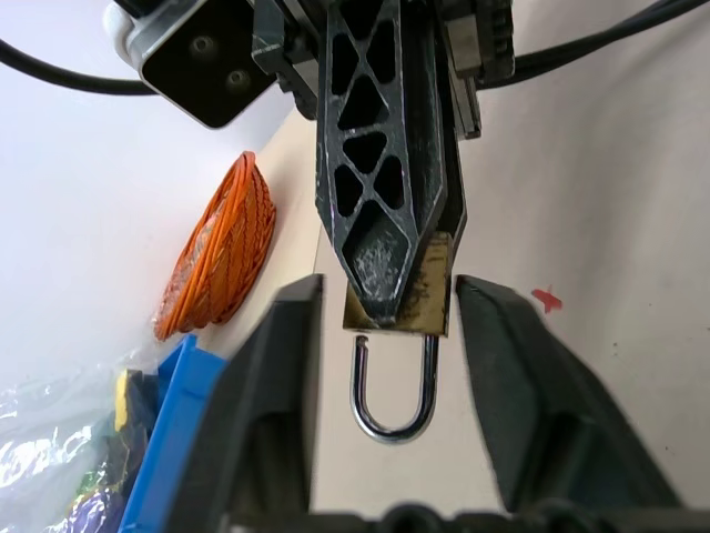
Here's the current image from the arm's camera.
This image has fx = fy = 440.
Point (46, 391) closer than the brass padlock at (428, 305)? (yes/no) No.
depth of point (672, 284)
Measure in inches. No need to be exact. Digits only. 5
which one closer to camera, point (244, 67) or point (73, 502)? point (244, 67)
